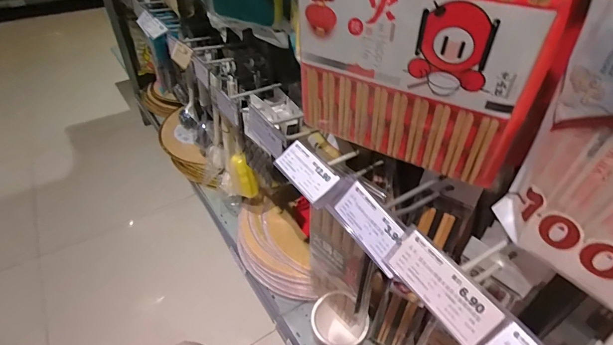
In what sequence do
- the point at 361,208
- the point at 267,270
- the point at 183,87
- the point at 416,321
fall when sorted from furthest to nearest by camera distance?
the point at 183,87 → the point at 267,270 → the point at 416,321 → the point at 361,208

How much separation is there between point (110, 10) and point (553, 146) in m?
1.913

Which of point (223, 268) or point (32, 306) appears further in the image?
point (223, 268)

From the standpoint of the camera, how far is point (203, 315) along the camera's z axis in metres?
1.523

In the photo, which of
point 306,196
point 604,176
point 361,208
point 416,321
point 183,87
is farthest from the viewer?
point 183,87

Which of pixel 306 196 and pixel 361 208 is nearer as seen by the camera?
pixel 361 208

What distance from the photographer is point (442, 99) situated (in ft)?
1.040

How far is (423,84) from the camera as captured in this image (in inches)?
12.48

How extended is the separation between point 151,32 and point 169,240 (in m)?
0.854

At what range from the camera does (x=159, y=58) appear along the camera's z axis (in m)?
1.068

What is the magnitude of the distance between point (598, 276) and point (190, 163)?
3.430ft

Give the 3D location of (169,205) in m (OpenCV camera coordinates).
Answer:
(-0.547, 0.132, 1.403)

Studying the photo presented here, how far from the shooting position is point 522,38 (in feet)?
0.828

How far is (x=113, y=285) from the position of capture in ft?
4.244

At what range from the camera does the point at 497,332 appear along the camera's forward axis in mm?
253

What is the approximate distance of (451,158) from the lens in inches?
13.95

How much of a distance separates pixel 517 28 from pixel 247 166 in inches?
26.24

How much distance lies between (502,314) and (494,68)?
18.6 cm

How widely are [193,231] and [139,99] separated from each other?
59.6 cm

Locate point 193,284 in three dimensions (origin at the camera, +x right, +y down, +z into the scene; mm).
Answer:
(-486, 482, 1505)

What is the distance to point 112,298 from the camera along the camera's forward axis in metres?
1.301

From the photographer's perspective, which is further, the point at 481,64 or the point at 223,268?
the point at 223,268

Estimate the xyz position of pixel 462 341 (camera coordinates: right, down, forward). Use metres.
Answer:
(0.119, 0.128, 0.267)
